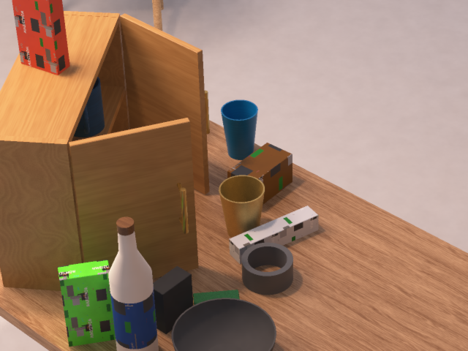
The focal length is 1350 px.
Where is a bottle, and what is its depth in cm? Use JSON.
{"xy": [132, 294], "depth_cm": 232.9}
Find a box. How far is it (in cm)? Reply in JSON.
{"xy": [267, 169], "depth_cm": 277.0}
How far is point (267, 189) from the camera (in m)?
2.786
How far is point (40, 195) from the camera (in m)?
2.461
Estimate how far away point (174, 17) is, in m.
4.886
